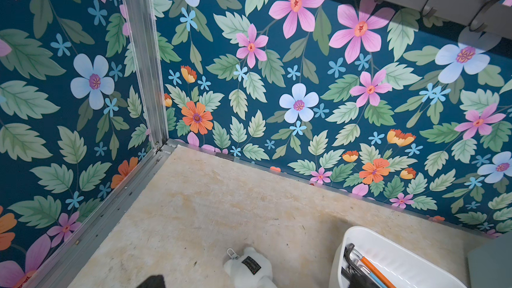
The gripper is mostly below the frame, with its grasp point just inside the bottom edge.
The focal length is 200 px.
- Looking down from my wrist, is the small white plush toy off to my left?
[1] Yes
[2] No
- 1
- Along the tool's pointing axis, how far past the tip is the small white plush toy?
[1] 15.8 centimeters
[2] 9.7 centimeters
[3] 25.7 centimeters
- 1
